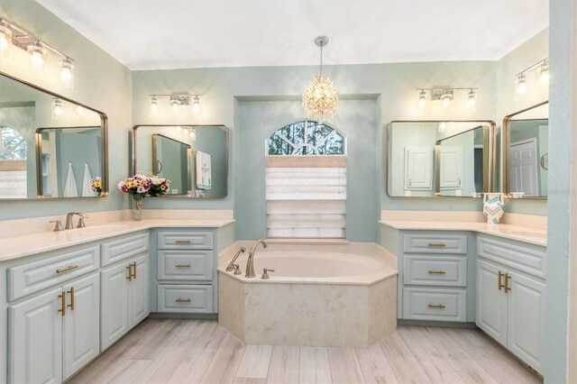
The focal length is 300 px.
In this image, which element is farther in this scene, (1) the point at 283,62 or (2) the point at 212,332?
(1) the point at 283,62

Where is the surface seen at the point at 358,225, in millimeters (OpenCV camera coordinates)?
(815, 395, 3447)

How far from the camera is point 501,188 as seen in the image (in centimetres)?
299

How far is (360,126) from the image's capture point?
343cm

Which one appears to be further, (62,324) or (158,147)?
(158,147)

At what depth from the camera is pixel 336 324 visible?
2.33 meters

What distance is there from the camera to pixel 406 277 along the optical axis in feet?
8.77

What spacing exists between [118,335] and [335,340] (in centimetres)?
167

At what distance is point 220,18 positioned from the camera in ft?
8.04

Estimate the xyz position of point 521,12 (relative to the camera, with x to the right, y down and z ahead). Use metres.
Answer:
(1.86, -1.43, 2.35)

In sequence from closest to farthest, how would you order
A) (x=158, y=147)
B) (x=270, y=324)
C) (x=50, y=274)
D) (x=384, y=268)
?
(x=50, y=274) → (x=270, y=324) → (x=384, y=268) → (x=158, y=147)

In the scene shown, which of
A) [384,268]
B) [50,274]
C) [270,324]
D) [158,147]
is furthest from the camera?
[158,147]

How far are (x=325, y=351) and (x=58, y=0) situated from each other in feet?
11.0

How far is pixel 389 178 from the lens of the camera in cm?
318

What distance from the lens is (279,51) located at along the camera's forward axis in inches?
116

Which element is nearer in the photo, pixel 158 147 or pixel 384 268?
pixel 384 268

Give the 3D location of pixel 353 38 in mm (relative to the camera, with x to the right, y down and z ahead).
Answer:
(599, -1409, 2707)

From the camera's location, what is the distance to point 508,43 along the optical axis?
2.79 m

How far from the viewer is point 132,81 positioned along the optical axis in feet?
10.9

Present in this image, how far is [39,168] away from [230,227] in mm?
1685

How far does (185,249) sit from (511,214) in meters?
3.15

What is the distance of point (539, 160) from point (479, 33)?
1.23m

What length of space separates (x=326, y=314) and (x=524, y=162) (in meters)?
2.26
